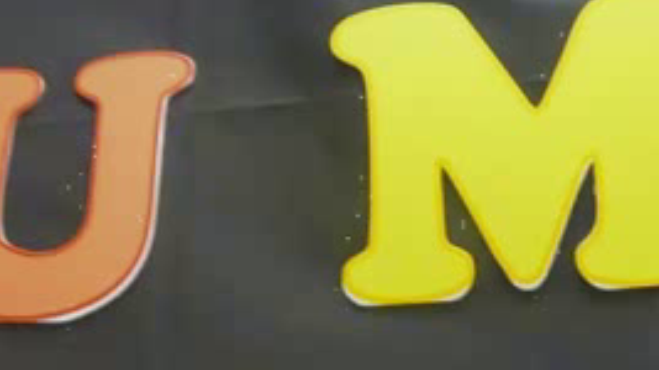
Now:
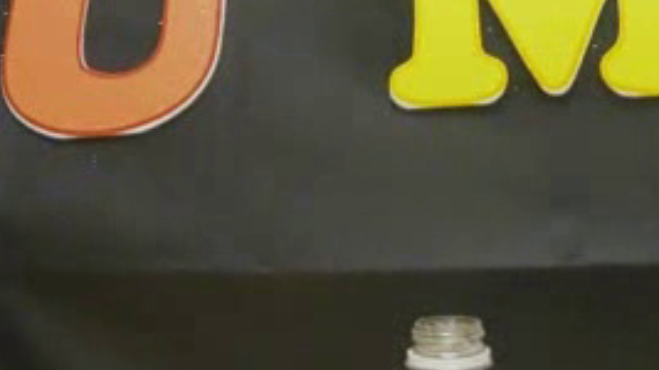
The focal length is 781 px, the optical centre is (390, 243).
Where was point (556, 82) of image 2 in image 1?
[528, 275]
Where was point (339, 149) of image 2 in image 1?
[288, 348]
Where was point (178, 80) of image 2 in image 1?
[108, 262]
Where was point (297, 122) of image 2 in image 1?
[240, 317]
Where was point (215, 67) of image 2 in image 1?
[149, 250]
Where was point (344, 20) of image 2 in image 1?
[293, 201]
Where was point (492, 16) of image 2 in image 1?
[457, 199]
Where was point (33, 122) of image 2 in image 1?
out of view
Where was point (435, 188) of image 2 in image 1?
out of view
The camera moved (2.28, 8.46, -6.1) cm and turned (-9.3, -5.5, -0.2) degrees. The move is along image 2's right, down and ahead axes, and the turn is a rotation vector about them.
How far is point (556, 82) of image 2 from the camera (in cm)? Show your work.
Same point in image 1: (528, 275)
Lens distortion: too large to triangulate
Depth by eye ≈ 63.6 cm
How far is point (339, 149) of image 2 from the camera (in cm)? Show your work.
Same point in image 1: (288, 348)
Lens distortion: too large to triangulate
Depth by eye ≈ 65.8 cm
